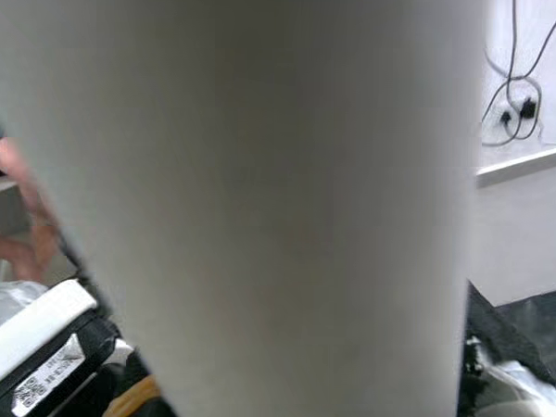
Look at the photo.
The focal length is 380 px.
[INFO] the spot at <277, 298> distance from viewpoint: 5 cm
[INFO] range the spot at <277, 298> to the spot at <221, 169>: 2 cm
[INFO] the spot at <336, 257> z distance from camera: 5 cm
[INFO] d(the spot at <447, 262>, the spot at <336, 257>): 2 cm
[INFO] 3D dist the spot at <410, 385> to the spot at <230, 216>: 4 cm
[INFO] measured depth of the spot at <230, 216>: 5 cm
[INFO] sensor-to-spot at <221, 169> distance: 4 cm
